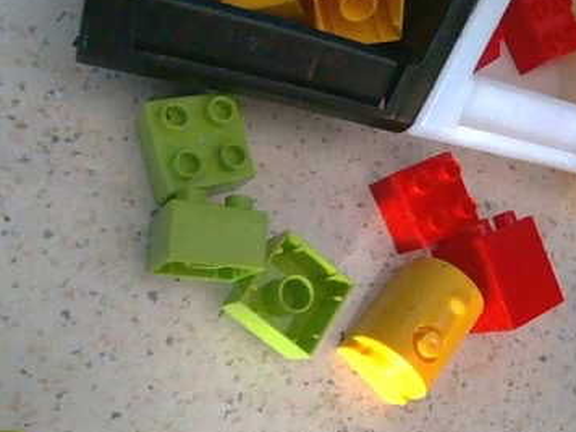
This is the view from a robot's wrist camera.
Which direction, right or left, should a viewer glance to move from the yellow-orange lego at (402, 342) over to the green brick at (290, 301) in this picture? left
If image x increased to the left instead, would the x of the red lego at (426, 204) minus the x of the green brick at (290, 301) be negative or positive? negative
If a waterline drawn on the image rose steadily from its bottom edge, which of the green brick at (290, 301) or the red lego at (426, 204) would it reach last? the red lego
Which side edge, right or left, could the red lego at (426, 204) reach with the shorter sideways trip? right
